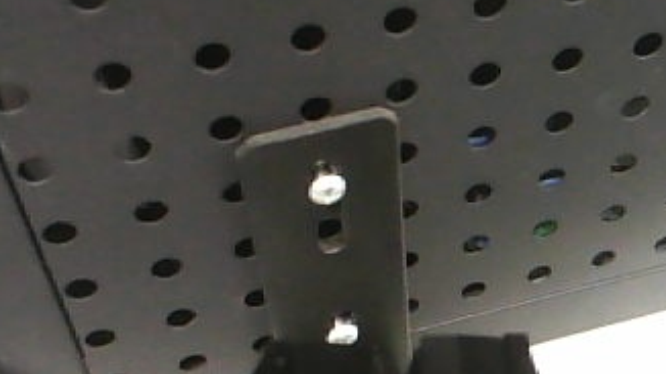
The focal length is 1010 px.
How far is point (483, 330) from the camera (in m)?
0.242
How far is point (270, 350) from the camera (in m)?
0.106
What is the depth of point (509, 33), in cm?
17.8
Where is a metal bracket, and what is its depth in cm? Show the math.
Location: (321, 184)
Endpoints: (258, 255), (403, 245)
Span in the image = sqrt((403 - 258)^2 + (255 - 245)^2) = 145 px
Actual span ≈ 2.9 cm
Distance from the camera = focal length * actual span / span in the image = 1010 * 2.9 / 145 = 20.2 cm
